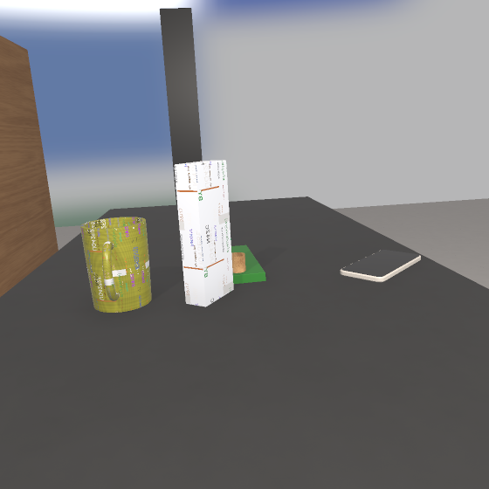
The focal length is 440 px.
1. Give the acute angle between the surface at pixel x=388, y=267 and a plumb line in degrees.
89
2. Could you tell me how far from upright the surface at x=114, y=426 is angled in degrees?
90
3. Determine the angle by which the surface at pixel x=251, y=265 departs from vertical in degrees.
90
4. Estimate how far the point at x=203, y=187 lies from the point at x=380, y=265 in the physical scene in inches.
12.0
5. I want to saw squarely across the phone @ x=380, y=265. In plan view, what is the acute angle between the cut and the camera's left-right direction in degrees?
43
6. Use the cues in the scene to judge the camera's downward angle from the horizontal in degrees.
14
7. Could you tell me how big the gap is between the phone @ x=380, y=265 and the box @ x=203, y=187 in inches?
6.4
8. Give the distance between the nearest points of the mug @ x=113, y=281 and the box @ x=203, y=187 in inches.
1.9
